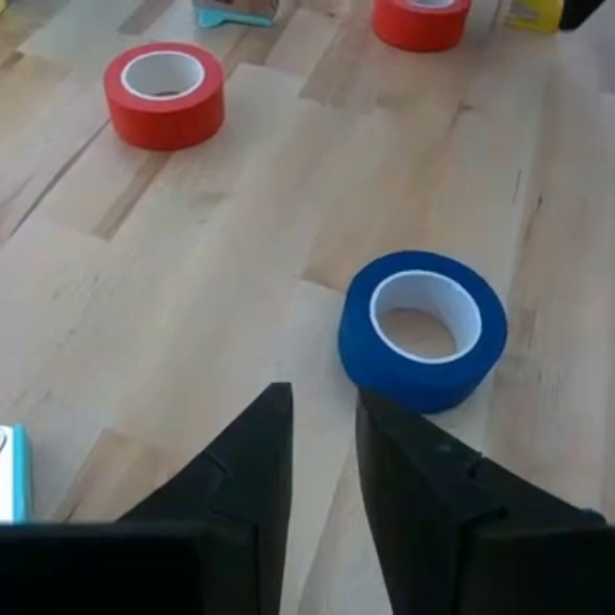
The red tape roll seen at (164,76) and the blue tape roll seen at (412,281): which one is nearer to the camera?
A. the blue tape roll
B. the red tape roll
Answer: A.
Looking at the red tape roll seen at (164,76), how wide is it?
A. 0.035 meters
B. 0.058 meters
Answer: B.
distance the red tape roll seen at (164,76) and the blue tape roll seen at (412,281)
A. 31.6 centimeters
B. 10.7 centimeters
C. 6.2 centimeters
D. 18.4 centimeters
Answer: D.
